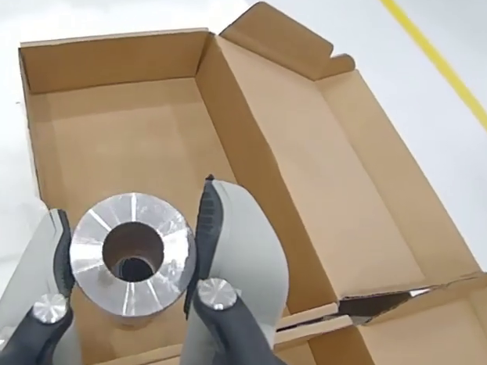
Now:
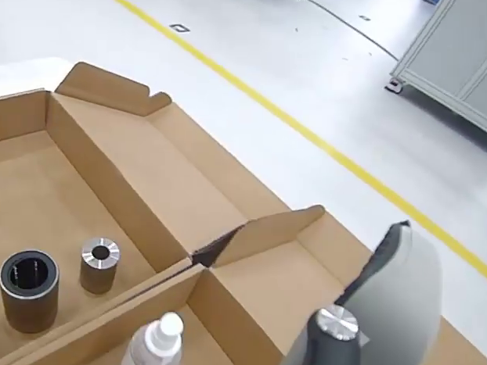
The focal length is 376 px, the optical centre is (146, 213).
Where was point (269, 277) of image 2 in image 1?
[425, 353]
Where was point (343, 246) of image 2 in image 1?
out of view
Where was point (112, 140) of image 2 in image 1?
[273, 113]
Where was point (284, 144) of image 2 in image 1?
[454, 131]
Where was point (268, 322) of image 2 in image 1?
out of view
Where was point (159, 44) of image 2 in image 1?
out of view
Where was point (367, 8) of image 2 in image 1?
out of view
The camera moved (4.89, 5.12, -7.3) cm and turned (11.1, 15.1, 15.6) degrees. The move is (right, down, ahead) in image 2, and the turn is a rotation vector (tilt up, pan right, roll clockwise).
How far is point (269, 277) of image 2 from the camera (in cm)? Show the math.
Same point in image 1: (425, 353)
Lens distortion: too large to triangulate
Depth by eye ≈ 40.7 cm
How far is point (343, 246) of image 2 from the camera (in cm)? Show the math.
Same point in image 1: out of view, so can't triangulate
Depth by eye ≈ 49.3 cm
